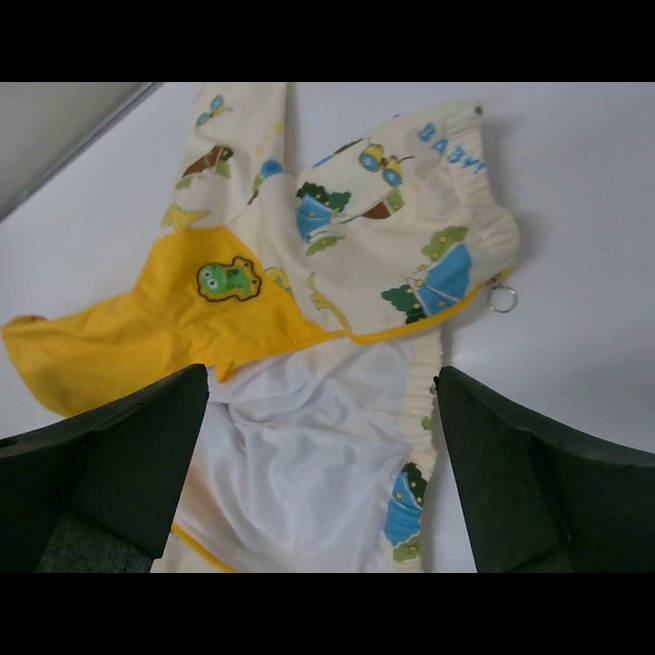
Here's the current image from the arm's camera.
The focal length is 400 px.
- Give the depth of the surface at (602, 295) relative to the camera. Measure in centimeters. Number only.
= 27.1
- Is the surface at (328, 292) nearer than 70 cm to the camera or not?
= yes
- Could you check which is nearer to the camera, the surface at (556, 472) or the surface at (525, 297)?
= surface at (556, 472)
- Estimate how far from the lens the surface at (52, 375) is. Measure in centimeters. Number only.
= 44.0
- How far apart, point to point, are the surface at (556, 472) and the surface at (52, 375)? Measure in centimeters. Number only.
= 51.3
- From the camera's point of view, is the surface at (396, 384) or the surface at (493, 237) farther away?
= surface at (396, 384)
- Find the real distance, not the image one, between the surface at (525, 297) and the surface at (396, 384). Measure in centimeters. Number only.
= 12.0
